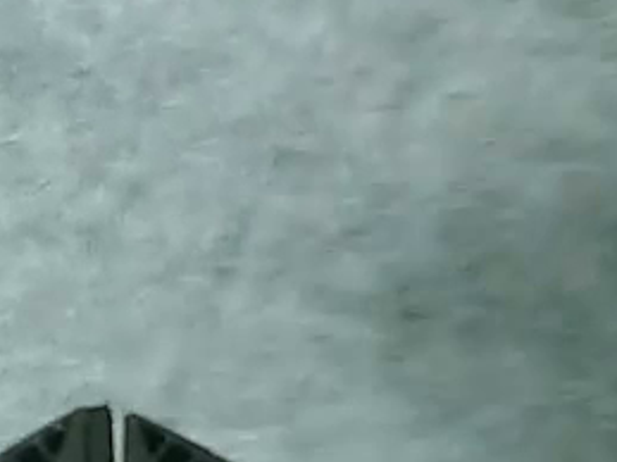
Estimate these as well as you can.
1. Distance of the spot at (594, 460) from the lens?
Somewhere near 24.9 centimetres.
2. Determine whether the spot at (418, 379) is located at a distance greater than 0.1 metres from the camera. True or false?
True.
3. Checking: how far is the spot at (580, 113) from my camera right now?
25.7 centimetres or so.
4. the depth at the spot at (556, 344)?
Its depth is about 25.1 centimetres.
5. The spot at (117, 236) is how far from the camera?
About 24.6 centimetres from the camera.
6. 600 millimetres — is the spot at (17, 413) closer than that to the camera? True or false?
True.
